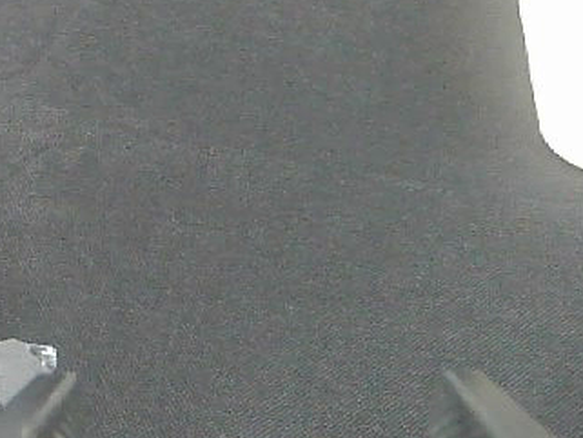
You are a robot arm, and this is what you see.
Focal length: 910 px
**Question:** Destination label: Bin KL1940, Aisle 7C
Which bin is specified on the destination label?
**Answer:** Bin KL1940

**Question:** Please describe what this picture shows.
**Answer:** The picture shows a mostly empty expanse of dark grey fabric, with a bright white area at the upper right, a partly visible pale object at the lower left, and the tips of two gripper fingers at the bottom edge.

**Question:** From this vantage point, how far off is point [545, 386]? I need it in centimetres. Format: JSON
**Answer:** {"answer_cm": 41.0}

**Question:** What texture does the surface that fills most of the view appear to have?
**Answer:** A fine woven texture

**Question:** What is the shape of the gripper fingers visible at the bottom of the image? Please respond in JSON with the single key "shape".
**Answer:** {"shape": "elongated"}

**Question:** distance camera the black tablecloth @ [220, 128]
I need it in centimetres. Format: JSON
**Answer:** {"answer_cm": 50.1}

